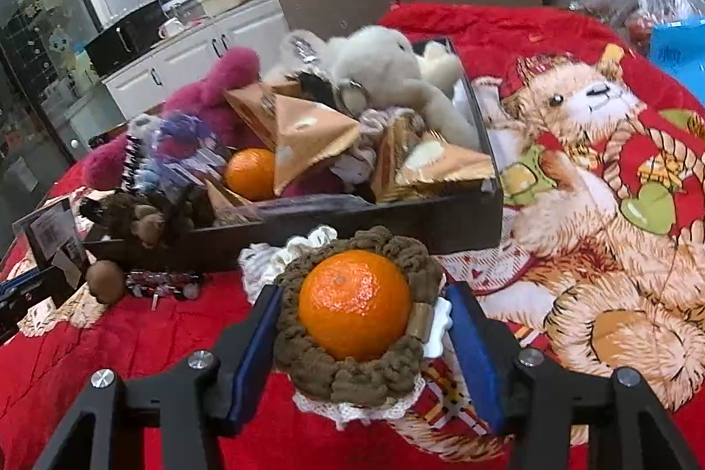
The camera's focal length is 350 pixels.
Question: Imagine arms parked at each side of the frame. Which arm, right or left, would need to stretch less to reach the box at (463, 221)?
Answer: right

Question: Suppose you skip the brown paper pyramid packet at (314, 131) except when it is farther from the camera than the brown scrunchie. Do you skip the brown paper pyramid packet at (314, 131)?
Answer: no

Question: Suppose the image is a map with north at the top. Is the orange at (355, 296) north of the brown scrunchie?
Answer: yes

